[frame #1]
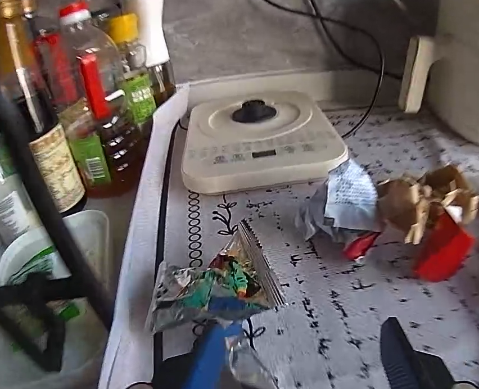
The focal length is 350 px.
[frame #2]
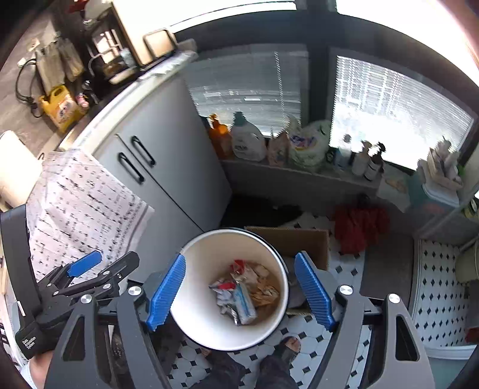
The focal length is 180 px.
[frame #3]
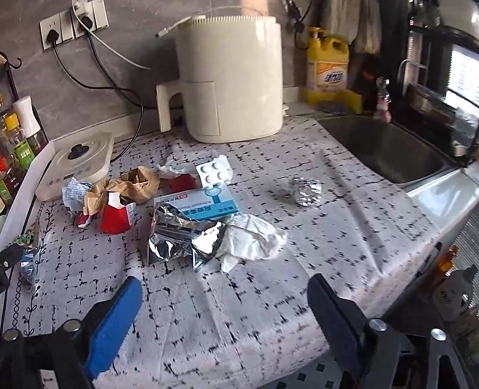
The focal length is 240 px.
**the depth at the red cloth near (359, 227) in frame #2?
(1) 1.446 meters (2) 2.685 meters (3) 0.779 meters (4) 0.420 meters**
3

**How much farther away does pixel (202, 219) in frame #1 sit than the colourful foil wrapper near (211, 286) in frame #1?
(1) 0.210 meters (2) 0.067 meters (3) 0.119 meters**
3

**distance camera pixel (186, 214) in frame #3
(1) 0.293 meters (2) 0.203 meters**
1

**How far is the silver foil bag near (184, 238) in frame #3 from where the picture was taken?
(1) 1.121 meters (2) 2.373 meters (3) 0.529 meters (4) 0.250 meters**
4

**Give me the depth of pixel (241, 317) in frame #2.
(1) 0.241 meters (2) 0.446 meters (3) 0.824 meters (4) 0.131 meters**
2

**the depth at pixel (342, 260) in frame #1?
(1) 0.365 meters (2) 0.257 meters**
2

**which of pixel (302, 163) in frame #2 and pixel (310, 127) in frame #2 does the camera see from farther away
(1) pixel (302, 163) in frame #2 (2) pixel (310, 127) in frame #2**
1

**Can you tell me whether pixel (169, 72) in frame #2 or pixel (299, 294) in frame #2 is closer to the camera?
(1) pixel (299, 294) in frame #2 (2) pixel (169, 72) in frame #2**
2

